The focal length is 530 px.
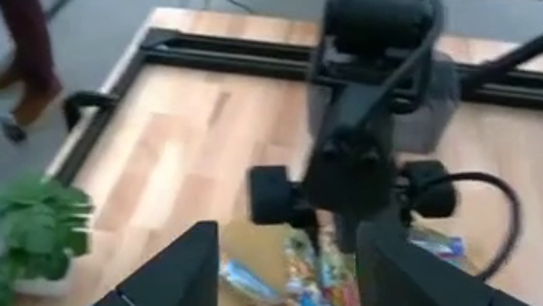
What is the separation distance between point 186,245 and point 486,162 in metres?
0.692

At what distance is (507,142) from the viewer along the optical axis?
0.744 metres

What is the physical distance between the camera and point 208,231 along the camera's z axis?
0.100m

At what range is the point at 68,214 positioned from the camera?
49.5 centimetres

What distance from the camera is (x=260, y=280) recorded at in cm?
55.7

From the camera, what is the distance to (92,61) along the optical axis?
2.137 m

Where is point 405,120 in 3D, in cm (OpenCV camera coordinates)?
(17.1, -4.1, 69.5)

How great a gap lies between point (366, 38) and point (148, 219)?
0.372m

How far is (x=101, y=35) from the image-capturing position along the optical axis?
2.267 m

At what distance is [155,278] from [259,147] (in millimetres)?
653

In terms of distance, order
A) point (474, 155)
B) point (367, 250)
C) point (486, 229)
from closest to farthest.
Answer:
point (367, 250), point (486, 229), point (474, 155)

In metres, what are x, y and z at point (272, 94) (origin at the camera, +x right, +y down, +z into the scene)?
(0.000, -0.088, 0.810)

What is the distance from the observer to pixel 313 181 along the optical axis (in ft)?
1.206

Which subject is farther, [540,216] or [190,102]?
[190,102]

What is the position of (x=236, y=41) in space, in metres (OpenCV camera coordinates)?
(-0.060, -0.184, 0.884)

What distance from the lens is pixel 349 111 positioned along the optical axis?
0.356 meters

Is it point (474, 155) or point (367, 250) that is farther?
point (474, 155)

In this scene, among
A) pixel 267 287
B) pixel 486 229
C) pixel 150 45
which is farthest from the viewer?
pixel 150 45

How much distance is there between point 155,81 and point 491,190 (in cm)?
50.5

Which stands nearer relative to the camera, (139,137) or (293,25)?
(139,137)

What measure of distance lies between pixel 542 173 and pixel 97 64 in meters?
1.805

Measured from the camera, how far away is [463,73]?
0.793 meters

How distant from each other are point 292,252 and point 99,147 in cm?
31.6
